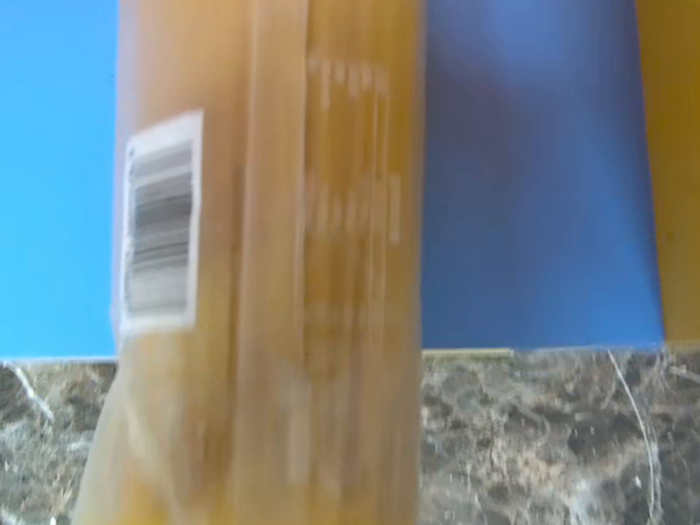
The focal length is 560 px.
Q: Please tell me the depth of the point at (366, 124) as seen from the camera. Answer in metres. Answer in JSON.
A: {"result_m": 0.112}
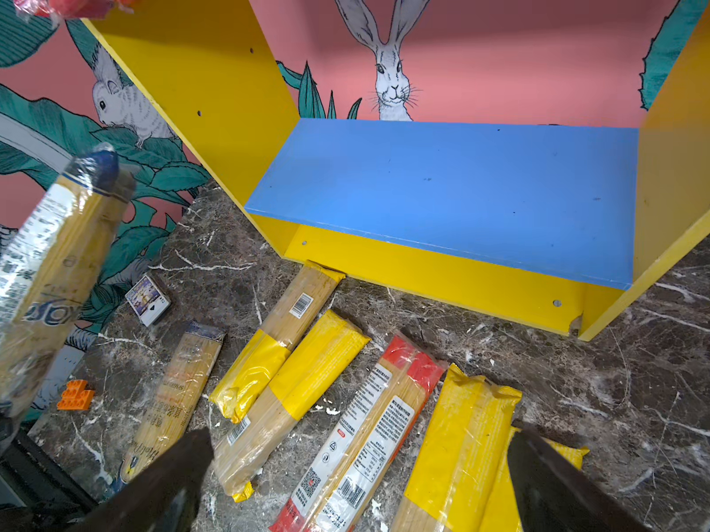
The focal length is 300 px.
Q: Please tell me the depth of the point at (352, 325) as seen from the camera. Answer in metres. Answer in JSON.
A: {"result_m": 0.458}
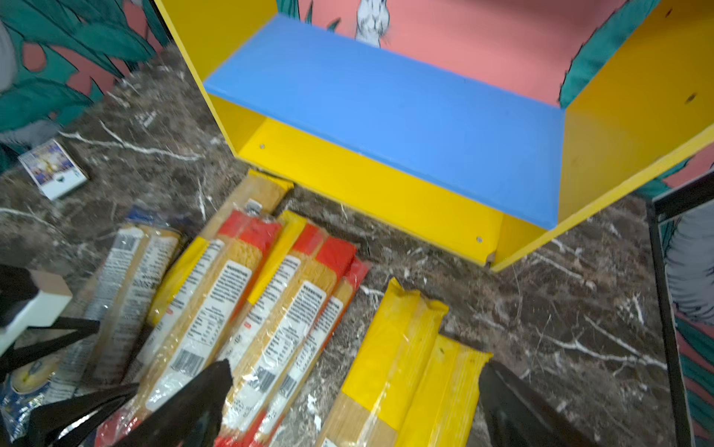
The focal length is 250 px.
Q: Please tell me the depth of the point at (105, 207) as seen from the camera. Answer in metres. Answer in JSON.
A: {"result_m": 0.421}
